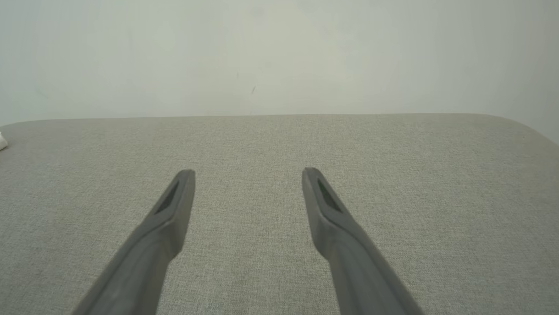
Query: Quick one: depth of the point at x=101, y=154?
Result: 14.2 inches
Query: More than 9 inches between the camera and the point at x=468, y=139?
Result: Yep
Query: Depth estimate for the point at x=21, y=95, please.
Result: 27.0 inches
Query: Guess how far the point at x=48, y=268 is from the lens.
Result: 8.4 inches
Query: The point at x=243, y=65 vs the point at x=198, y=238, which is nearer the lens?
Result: The point at x=198, y=238
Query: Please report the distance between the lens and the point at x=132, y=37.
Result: 23.3 inches
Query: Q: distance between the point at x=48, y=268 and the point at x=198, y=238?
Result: 5.3 inches
